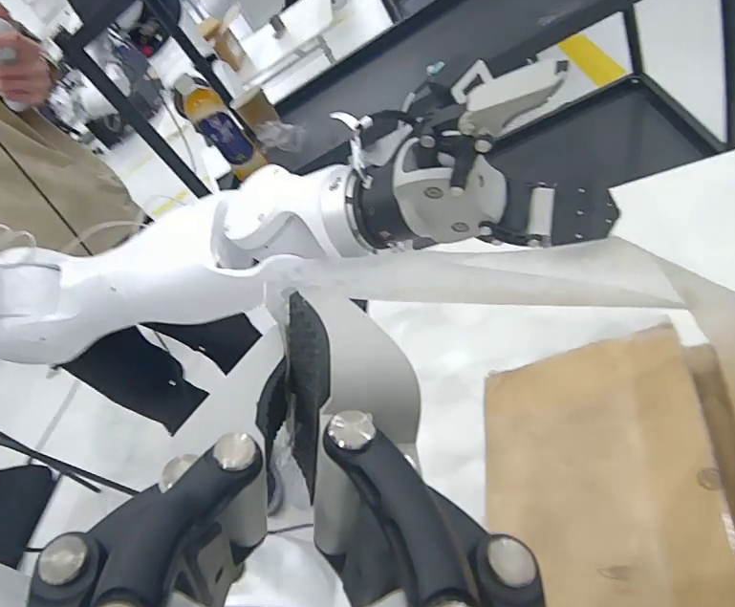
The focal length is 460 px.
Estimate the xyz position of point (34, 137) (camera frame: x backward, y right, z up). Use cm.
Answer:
(-69.5, -56.3, 27.4)

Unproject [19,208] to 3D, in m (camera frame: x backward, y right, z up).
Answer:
(-0.637, -0.542, 0.140)

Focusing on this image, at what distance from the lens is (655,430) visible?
0.823 feet

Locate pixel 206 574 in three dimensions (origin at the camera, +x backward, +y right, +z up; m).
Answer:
(-0.074, -0.028, -0.046)

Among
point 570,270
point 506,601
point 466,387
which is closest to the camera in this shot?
point 506,601

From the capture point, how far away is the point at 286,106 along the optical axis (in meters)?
0.93

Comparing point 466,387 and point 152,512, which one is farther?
point 466,387

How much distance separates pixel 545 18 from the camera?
67.6cm

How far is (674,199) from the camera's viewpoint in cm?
55.3

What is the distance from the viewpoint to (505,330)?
1.790 feet

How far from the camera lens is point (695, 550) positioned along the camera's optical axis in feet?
0.70

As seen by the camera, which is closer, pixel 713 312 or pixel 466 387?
pixel 713 312

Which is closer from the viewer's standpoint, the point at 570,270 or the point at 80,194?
the point at 570,270

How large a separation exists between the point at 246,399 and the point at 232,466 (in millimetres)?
23

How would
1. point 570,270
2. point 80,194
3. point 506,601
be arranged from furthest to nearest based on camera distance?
1. point 80,194
2. point 570,270
3. point 506,601

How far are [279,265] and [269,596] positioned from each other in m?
0.59

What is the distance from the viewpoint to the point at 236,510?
0.08 metres

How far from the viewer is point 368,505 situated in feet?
0.26

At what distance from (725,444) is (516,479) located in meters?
0.11

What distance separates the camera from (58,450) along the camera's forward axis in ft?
5.46

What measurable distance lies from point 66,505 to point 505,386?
67.87 inches

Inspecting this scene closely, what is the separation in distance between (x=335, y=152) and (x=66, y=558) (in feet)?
2.37

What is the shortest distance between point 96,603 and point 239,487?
2.7 centimetres
